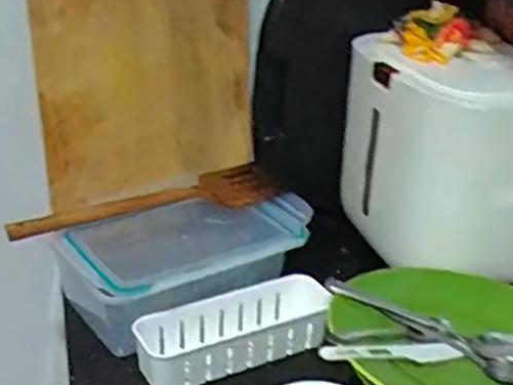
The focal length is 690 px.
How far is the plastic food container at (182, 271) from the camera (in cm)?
74.8
